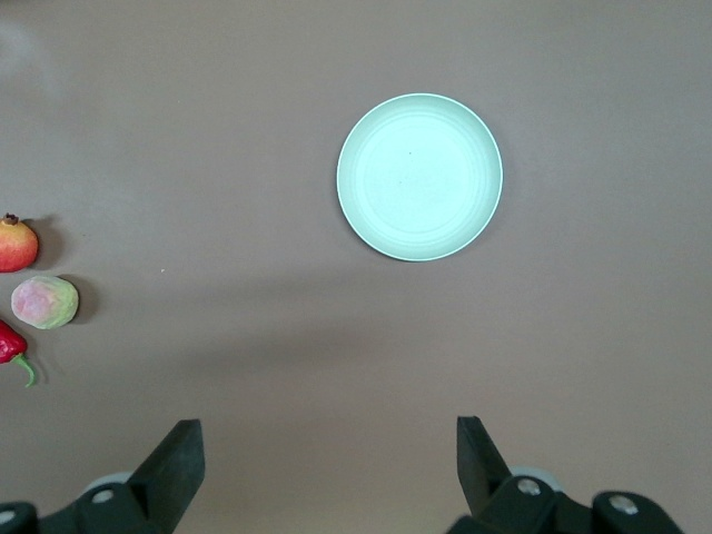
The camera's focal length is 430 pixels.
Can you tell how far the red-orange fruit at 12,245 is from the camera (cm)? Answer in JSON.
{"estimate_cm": 58.5}
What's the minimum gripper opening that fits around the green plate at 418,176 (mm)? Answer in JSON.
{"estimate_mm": 227}
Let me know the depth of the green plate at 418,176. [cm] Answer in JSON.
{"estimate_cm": 60.1}
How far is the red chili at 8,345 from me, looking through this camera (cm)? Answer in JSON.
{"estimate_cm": 63.7}
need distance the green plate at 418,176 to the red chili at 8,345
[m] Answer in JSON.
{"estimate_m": 0.655}
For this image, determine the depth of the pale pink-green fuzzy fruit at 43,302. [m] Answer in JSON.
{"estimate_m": 0.592}
